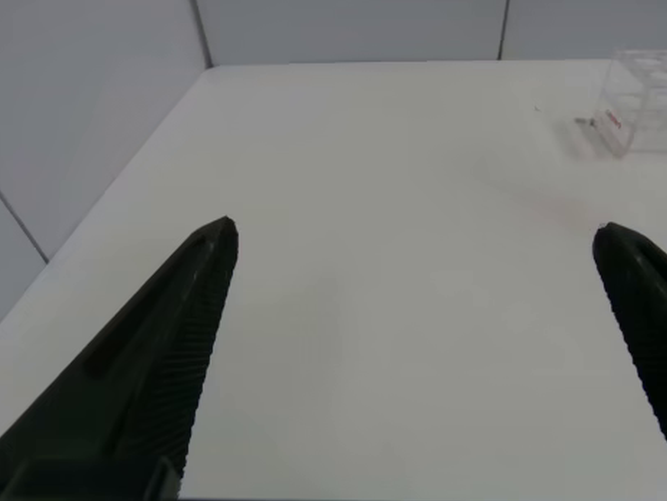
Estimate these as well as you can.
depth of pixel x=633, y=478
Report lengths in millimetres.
~207mm

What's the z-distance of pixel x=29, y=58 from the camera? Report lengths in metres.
~0.331m

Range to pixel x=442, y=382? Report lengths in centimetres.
~25.4cm

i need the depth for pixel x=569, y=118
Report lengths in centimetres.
~46.6cm

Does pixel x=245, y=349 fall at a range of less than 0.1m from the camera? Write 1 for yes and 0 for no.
0

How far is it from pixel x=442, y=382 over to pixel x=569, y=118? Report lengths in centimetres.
~35.3cm

